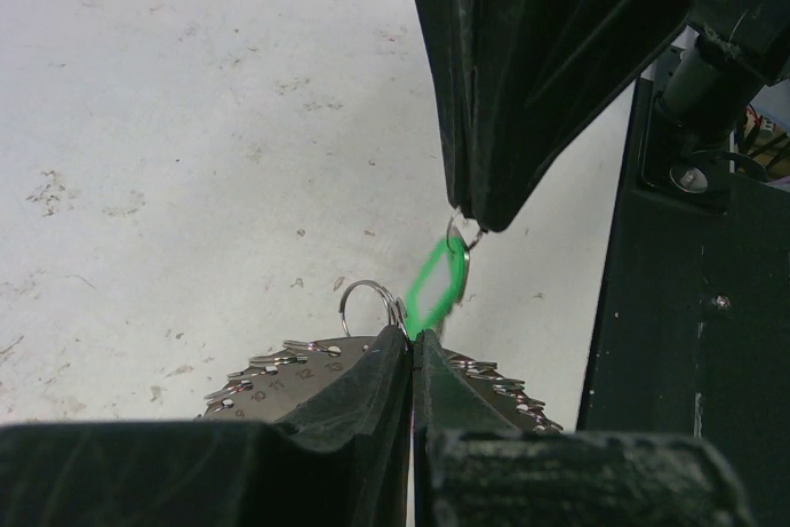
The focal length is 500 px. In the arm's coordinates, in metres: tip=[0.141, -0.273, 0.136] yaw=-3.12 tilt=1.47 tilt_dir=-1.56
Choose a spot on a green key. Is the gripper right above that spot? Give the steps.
Green key: at (436, 286)
Where the gripper would land: (385, 446)
Gap right in the image ≈ 0.007 m
Gap up in the image ≈ 0.017 m
Image right, in the arm's axes = (cos(yaw), sin(yaw)) = (cos(-3.12), sin(-3.12)) = (-1.000, -0.022)
Image up, in the arm's axes = (-sin(yaw), cos(yaw)) = (0.022, -1.000)
Move = gap right × image right + gap up × image up = 0.007 × (-1.000, -0.022) + 0.017 × (0.022, -1.000) = (-0.007, -0.017) m
Target = tip + move = (0.141, -0.273) + (-0.007, -0.017) = (0.134, -0.290) m
Length of the move = √((-0.007)² + (-0.017)²) = 0.018 m
Lined up (within 0.02 m)? 0.018 < 0.02, so yes
